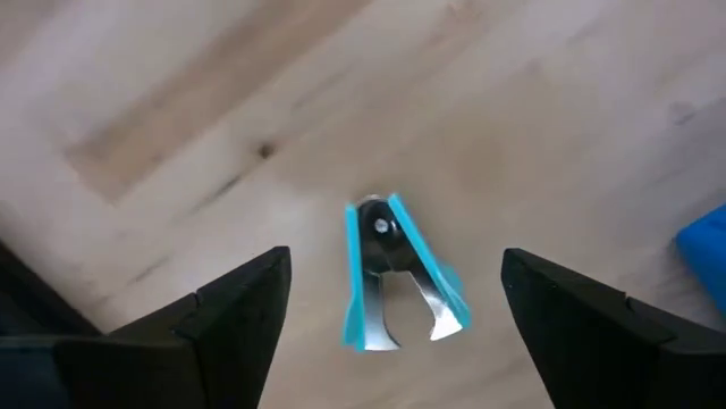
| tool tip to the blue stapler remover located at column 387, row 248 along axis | 1 inch |
